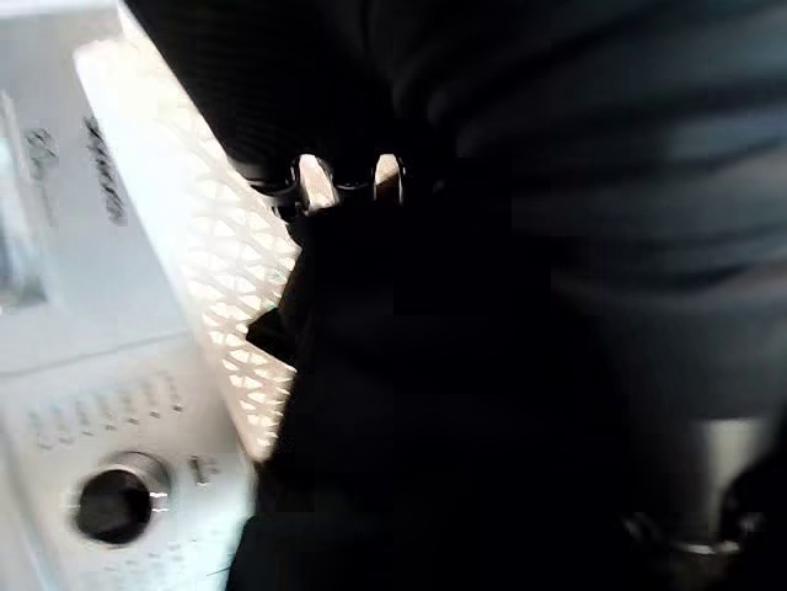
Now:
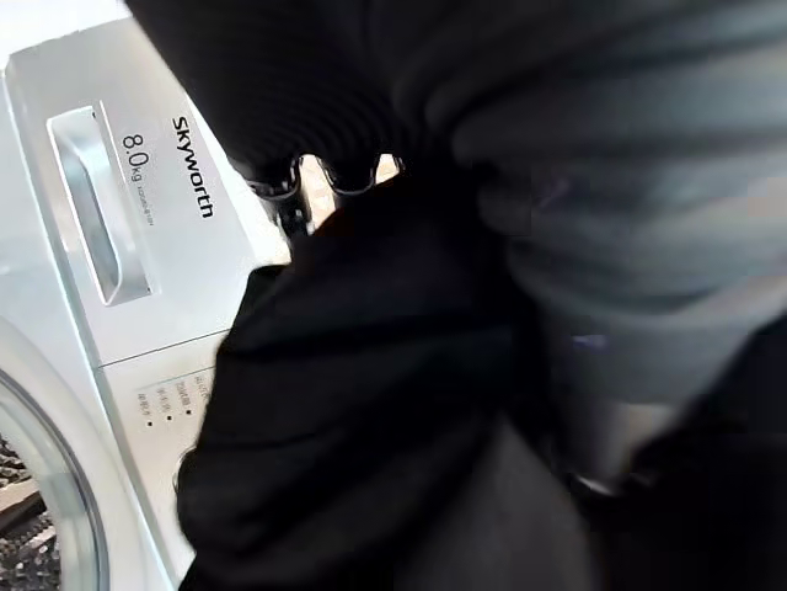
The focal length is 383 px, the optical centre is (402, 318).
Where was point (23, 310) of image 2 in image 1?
out of view
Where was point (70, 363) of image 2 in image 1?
out of view
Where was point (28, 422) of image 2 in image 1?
out of view
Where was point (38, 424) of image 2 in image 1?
out of view
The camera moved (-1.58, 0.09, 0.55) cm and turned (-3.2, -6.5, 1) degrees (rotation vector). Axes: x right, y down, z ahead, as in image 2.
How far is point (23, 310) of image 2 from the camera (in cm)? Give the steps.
In image 1: out of view, so can't triangulate
Depth ≈ 25.0 cm
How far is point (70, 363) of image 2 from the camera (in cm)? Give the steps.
In image 1: out of view, so can't triangulate
Depth ≈ 25.5 cm
